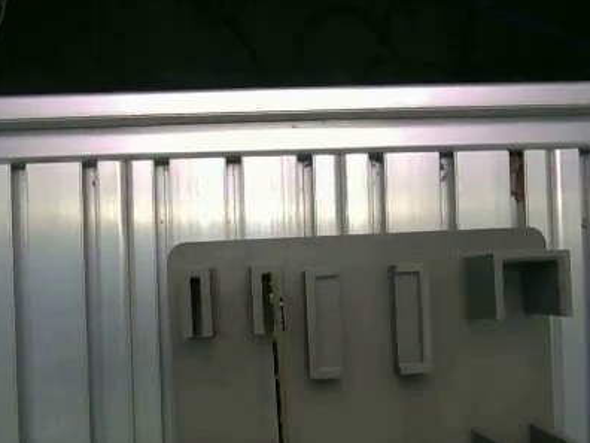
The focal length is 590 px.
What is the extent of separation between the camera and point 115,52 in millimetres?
1163

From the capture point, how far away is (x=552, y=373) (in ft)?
1.086

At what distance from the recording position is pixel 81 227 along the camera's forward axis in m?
0.323

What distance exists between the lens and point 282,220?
13.06 inches

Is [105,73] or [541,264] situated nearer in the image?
[541,264]

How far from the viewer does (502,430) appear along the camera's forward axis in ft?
1.053

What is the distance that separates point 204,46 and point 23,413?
973mm

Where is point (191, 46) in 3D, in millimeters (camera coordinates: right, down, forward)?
(-203, -338, 1174)

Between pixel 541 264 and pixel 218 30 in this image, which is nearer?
pixel 541 264

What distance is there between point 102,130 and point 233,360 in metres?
0.150

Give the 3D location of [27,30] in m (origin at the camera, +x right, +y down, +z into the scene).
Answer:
(-0.526, -0.375, 1.159)

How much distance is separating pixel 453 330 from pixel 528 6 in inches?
42.99

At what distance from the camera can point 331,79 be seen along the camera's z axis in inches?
46.70

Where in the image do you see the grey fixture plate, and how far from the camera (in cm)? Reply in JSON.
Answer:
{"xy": [376, 422], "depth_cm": 31.6}

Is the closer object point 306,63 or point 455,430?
point 455,430

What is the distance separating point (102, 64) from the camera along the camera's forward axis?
1159 millimetres

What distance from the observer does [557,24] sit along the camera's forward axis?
1.234m

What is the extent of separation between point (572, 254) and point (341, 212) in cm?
13.3
